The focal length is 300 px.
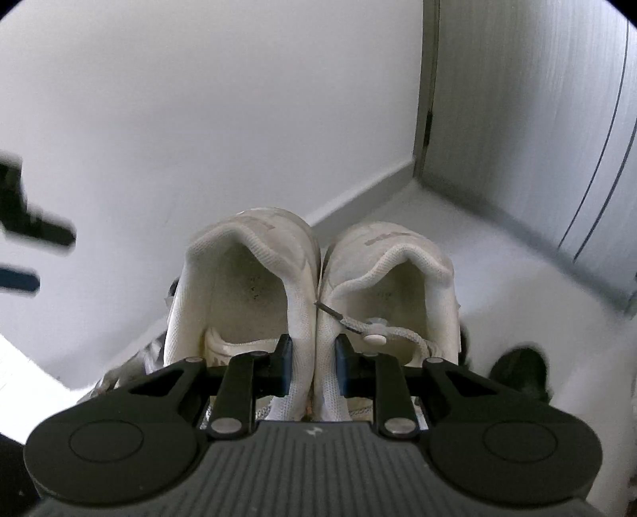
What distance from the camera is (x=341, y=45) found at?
0.38 meters

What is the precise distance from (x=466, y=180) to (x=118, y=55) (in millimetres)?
727

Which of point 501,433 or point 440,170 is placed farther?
point 440,170

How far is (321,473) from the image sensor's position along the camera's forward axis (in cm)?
4.3

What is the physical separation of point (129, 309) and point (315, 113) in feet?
1.36

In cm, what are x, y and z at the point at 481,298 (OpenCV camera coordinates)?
(30.5, 5.2, 49.7)

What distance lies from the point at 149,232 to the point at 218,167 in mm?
127

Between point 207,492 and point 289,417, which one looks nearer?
point 207,492

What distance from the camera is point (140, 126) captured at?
258 mm

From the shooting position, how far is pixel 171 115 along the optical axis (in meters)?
0.28

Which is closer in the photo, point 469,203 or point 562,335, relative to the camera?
point 562,335

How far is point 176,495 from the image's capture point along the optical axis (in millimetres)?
34

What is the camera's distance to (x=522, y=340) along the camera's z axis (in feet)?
1.41

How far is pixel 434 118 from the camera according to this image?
0.61 m

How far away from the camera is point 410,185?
29.05 inches

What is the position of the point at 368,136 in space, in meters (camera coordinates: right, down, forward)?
(0.100, -0.275, 0.558)

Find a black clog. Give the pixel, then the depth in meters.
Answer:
(518, 374), 0.335 meters

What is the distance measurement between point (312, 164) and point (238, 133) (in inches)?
6.45
